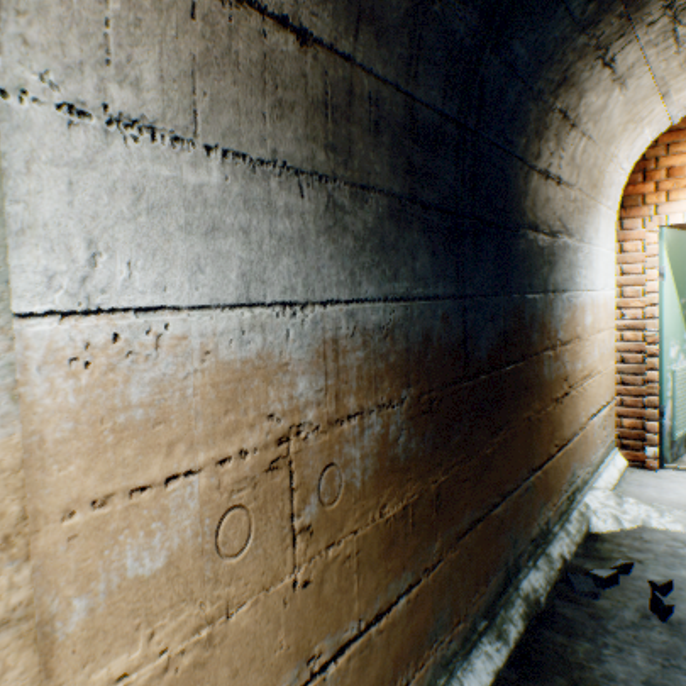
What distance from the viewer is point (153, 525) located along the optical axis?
992mm

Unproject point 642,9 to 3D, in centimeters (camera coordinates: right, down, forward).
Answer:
(146, -166, 293)

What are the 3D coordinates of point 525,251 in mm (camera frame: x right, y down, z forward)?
(928, -477, 2990)

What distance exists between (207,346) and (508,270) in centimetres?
200

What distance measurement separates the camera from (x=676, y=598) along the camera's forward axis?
3.07 metres

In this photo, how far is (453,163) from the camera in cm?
216

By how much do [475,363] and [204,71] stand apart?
1681mm

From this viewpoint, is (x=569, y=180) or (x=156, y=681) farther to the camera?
(x=569, y=180)

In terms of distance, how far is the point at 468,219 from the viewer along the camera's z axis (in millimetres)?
2316

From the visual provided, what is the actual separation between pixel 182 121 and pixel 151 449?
0.65 m

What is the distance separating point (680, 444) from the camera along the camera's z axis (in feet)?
18.4

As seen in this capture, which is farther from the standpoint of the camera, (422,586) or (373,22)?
(422,586)

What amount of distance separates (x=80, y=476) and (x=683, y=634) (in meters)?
2.96

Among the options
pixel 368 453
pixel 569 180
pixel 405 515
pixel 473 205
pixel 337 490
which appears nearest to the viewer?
pixel 337 490

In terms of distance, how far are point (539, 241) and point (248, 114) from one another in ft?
7.80

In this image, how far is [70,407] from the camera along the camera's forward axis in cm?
85

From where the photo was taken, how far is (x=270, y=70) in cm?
125

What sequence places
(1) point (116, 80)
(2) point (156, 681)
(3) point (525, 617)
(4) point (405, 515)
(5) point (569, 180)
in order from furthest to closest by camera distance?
(5) point (569, 180), (3) point (525, 617), (4) point (405, 515), (2) point (156, 681), (1) point (116, 80)

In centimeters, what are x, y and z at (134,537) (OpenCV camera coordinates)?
(-39, 36, 96)

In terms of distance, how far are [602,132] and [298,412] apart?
11.6 ft

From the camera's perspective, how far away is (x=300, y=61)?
1344mm

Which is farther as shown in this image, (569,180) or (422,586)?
(569,180)

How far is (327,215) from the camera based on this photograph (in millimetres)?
1470
